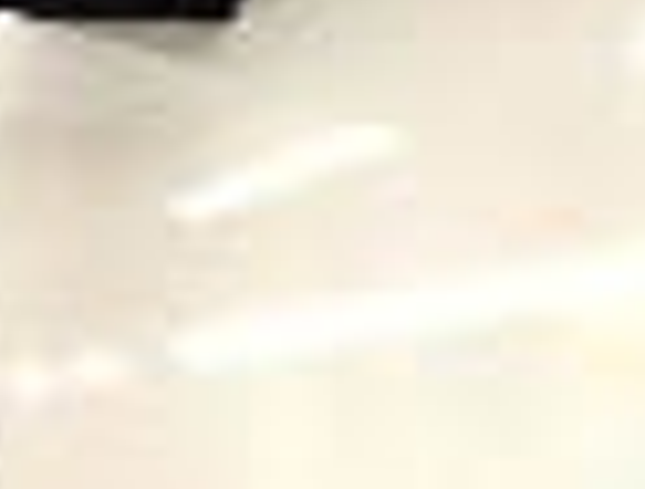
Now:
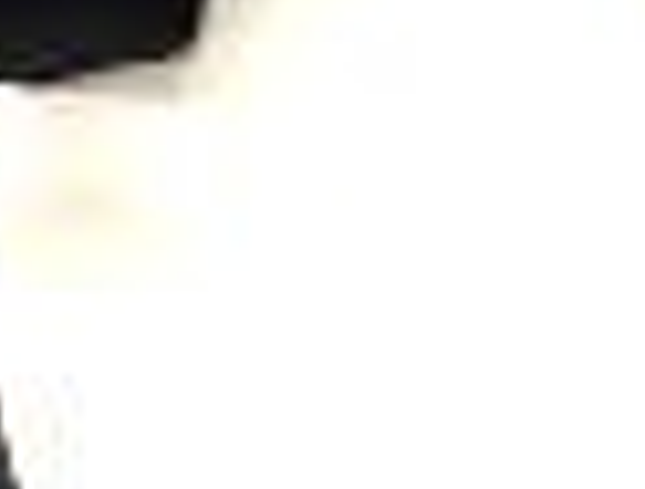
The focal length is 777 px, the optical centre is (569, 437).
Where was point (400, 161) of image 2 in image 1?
[431, 168]
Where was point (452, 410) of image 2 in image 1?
[449, 383]
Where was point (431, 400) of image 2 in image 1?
[431, 372]
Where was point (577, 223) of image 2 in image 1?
[583, 248]
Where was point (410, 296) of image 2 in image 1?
[424, 283]
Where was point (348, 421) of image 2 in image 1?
[346, 381]
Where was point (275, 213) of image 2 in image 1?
[298, 189]
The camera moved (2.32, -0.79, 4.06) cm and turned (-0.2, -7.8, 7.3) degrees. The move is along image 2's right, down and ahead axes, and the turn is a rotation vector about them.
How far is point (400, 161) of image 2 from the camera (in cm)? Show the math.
In image 1: (431, 168)
Lens distortion: too large to triangulate
Depth ≈ 19.6 cm
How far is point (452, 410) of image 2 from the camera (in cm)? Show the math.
In image 1: (449, 383)
Lens distortion: small
With the camera's turn undone = (449, 383) rotated by (0.2, 7.8, -7.3) degrees = (549, 390)
Parallax in x = 549 - 452 = 97 px
Pixels from centre = 549 - 569 = -20 px
Depth = (focal length × move right - pixels from centre × move ahead) / parallax = (777 × 2.32 - (-20) × 4.06) / 97 = (1802.64 - (-81.2)) / 97 = 1883.84 / 97 = 19.4 cm
